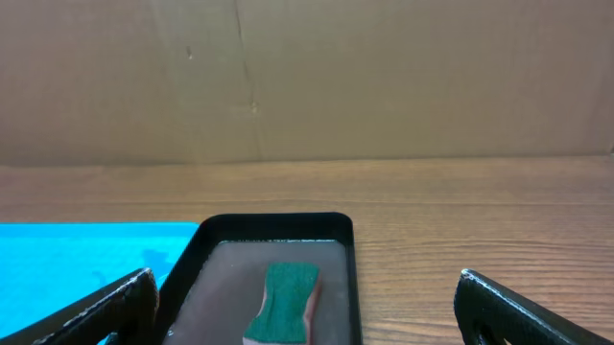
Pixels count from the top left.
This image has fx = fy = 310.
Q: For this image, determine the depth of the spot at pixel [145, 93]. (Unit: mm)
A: 609 mm
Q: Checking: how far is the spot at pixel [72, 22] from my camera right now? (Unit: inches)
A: 22.1 in
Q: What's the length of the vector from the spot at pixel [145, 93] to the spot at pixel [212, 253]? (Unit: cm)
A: 39.0 cm
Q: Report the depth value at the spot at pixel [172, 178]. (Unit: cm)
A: 61.2 cm
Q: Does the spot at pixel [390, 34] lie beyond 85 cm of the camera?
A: no
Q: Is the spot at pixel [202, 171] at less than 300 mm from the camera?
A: no
